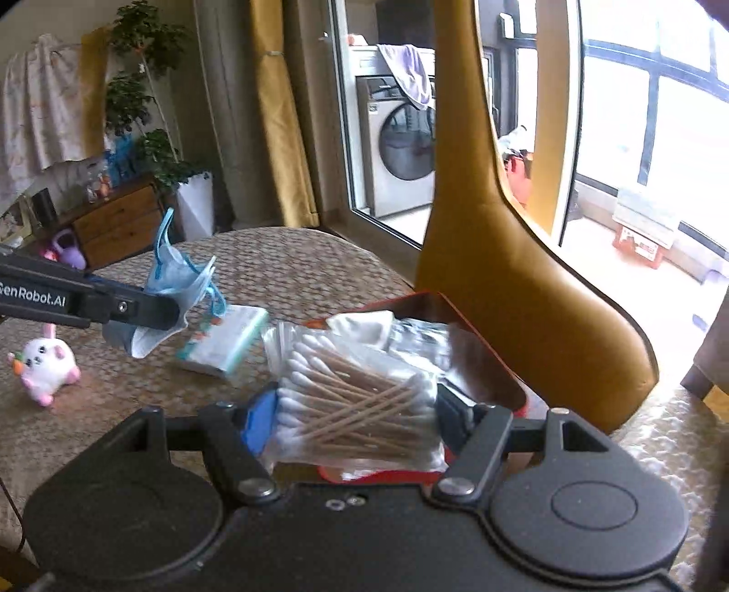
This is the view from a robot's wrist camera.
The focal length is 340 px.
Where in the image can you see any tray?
column 483, row 351
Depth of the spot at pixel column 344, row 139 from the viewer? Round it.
58in
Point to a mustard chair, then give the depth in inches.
column 510, row 255, 24in
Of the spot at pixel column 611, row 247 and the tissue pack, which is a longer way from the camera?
The spot at pixel column 611, row 247
